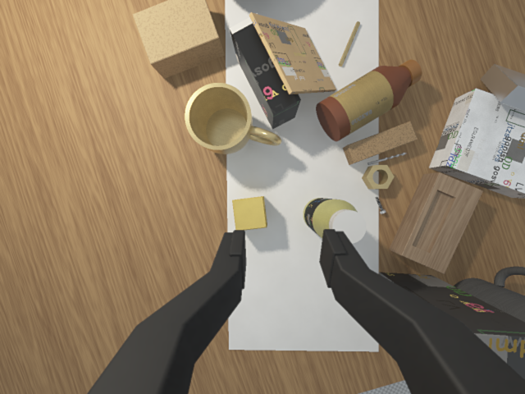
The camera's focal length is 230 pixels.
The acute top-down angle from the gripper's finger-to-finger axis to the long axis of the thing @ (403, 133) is 20°.
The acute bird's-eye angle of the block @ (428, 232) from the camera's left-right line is 66°.
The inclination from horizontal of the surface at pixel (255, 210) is 0°.
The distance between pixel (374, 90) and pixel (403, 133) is 7.5 centimeters.
